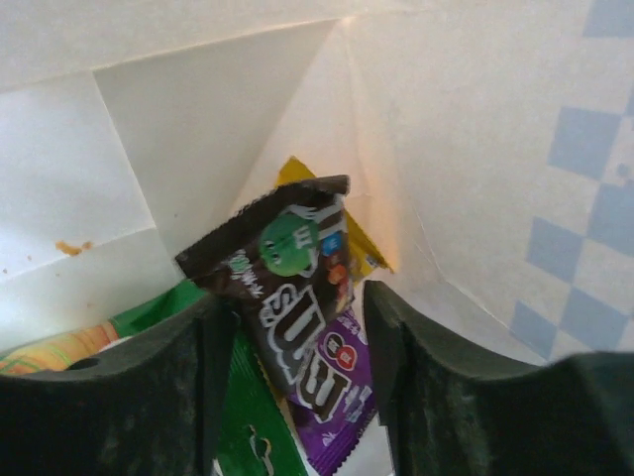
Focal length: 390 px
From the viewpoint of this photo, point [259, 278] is 4.5 in away.
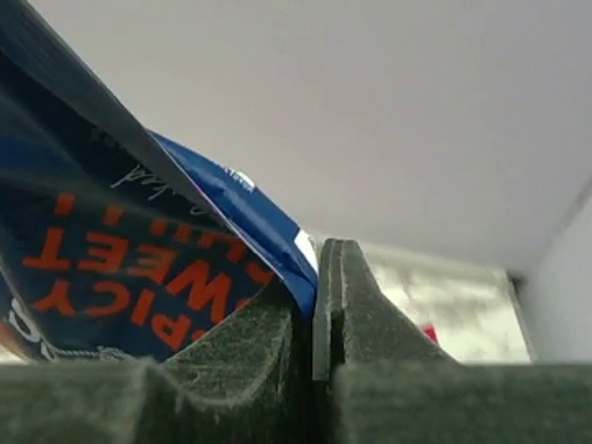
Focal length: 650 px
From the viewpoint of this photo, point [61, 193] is 5.3 in away.
